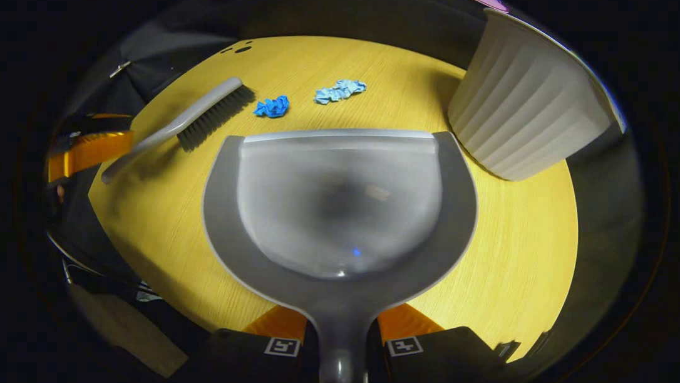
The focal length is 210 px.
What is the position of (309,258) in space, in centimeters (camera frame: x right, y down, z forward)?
(-2.5, 6.0, 14.9)

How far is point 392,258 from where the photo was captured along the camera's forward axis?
14.6 cm

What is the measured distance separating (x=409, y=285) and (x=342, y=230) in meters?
0.072

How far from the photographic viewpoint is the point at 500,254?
17.4 cm

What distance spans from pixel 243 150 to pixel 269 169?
3.8 cm

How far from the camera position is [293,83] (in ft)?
0.955

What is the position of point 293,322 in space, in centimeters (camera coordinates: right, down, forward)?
(-2.5, 8.1, 8.6)

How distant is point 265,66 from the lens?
12.90 inches

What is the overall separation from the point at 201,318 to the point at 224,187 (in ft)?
0.583

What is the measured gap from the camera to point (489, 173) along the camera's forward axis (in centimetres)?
22.0

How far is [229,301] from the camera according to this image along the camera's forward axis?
15.6cm

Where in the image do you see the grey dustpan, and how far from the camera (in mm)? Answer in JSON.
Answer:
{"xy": [337, 203], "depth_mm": 166}

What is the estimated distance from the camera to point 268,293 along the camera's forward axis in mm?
101

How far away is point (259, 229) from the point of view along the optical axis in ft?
0.511

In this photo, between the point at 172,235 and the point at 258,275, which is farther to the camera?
the point at 172,235

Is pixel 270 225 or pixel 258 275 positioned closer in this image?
pixel 258 275

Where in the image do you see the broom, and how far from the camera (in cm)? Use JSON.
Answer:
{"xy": [187, 125], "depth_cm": 19.1}

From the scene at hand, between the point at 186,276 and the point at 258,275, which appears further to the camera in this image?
the point at 186,276

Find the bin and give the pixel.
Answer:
(525, 109)

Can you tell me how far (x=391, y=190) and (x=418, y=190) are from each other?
2.5cm
